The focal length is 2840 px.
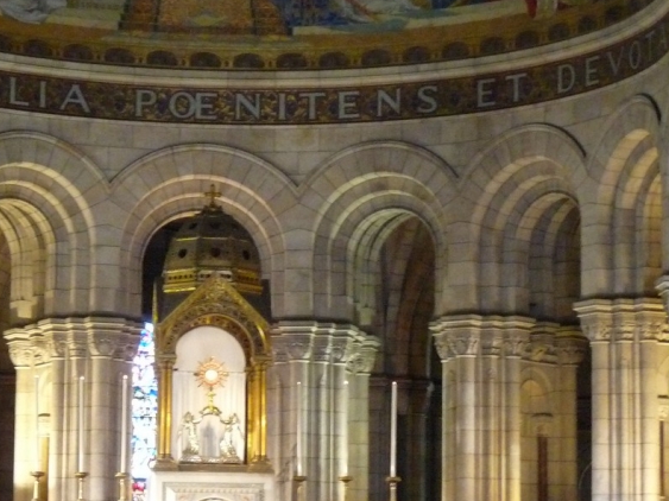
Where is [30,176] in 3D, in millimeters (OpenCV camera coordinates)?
(-4709, -1150, 43901)

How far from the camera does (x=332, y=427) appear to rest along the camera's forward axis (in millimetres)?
44337

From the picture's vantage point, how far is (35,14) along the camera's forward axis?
144ft

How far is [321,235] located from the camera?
44.3m

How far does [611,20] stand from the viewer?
4180 centimetres

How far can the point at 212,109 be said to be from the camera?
44.6 m

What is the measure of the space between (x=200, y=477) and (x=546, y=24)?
31.2 ft

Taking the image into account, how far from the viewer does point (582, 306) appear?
41.8m

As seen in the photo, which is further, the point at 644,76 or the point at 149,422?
the point at 149,422

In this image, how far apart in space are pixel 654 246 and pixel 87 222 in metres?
8.82

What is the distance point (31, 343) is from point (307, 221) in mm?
4779

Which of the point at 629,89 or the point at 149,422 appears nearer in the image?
the point at 629,89

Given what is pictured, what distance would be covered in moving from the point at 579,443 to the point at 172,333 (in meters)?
12.0

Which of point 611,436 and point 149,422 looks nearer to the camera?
point 611,436

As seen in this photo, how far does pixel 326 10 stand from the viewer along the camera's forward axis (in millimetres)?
44481

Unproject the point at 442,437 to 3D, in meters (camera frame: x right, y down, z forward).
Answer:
(1.76, 3.05, 46.23)

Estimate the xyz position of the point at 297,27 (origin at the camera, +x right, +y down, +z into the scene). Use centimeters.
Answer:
(-58, -350, 4460)

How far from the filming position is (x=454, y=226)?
4361 cm

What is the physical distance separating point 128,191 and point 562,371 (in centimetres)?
735

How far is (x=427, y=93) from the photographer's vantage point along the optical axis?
145ft

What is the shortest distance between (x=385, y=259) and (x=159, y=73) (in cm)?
623
